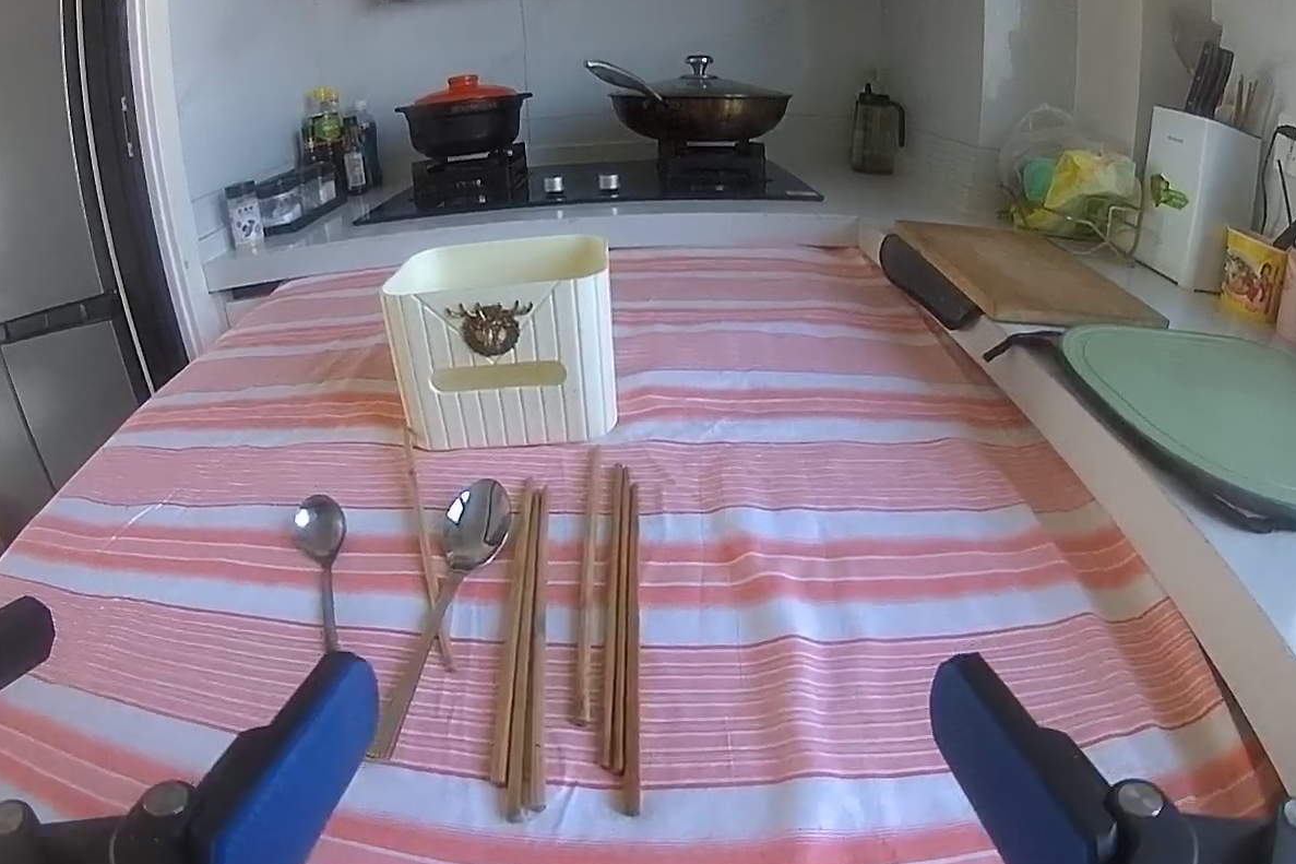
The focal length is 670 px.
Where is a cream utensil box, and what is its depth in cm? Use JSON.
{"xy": [501, 334], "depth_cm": 44.0}
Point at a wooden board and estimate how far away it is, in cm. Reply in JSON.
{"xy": [1018, 274], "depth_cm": 60.6}
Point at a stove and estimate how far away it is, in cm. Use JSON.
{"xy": [684, 172], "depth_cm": 107.5}
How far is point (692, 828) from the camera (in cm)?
23.8
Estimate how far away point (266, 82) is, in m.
1.003
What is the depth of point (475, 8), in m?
1.178
